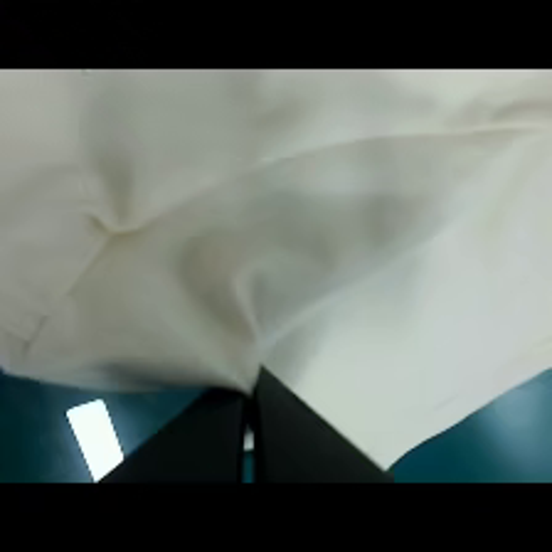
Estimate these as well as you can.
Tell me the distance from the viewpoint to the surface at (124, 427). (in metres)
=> It's 0.188 metres away.
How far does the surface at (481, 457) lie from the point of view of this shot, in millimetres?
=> Close to 259 millimetres.
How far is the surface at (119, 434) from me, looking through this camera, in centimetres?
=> Roughly 18.9 centimetres from the viewpoint.
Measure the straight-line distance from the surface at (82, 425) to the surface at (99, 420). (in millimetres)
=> ~5 millimetres
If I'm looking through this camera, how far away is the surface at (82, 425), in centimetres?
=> It's about 18.3 centimetres away.
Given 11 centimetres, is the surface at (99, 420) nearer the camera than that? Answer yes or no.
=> no
